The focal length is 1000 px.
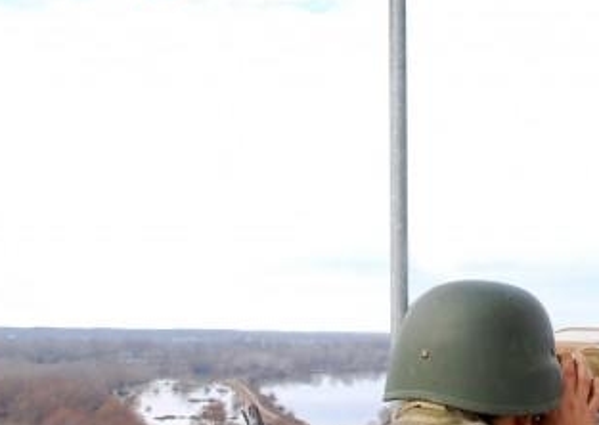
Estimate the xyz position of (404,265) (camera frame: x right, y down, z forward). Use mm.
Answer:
(372, 186, 3532)

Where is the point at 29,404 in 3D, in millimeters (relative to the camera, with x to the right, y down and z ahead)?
(-12104, 8629, 44628)

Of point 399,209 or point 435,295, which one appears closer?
point 435,295

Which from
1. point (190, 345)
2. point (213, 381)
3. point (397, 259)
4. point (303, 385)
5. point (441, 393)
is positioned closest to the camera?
point (441, 393)

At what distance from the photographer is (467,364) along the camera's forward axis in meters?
1.82

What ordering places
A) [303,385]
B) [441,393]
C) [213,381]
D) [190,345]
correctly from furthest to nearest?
[190,345], [213,381], [303,385], [441,393]

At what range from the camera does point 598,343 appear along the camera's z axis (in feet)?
7.22

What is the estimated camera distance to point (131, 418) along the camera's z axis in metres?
36.9

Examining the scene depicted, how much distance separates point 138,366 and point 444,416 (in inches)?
1997

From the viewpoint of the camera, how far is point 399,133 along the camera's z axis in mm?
3661

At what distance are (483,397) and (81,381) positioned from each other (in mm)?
44722

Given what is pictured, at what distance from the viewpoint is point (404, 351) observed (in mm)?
1898

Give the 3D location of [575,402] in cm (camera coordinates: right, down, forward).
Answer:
(54, 37, 194)

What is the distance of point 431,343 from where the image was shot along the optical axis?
1.86 m

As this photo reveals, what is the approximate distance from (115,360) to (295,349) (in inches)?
531

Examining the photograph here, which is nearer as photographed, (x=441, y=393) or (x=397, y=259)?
(x=441, y=393)

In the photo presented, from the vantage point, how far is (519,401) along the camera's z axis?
180cm

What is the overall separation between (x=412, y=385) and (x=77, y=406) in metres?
41.3

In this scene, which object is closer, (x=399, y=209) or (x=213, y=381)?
(x=399, y=209)

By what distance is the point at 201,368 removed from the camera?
48.4 m

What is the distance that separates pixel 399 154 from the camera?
365cm

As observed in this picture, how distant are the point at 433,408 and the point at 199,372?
4621 centimetres

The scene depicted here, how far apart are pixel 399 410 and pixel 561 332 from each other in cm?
62
